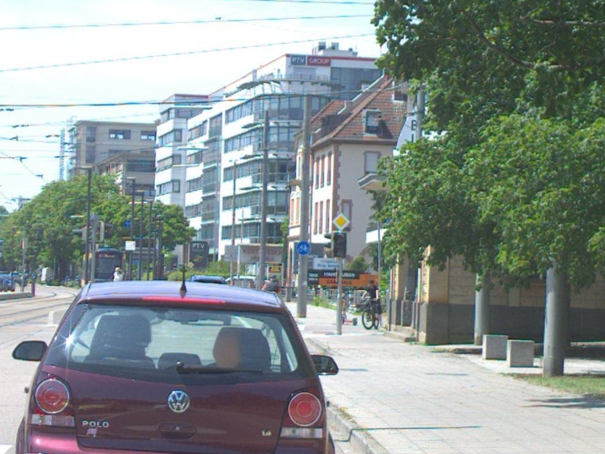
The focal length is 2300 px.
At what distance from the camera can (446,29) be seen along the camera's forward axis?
28022 mm

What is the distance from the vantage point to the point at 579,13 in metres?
28.2

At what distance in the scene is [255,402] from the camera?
10971 millimetres

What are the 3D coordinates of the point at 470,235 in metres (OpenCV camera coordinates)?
(3.74, 0.18, 51.43)

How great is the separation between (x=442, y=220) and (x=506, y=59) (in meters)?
23.3

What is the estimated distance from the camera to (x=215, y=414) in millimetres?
10937

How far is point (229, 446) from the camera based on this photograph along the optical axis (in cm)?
1094

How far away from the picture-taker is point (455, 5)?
87.4 feet

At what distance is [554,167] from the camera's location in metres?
40.0

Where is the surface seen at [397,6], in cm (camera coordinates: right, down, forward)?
(115, -265, 2799)

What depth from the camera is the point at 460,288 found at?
57.6 meters

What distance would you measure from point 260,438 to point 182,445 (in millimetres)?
369

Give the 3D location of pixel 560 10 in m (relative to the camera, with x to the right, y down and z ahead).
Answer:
(2.83, -2.36, 25.45)

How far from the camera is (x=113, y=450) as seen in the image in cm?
1093

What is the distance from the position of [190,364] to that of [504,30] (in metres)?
18.1
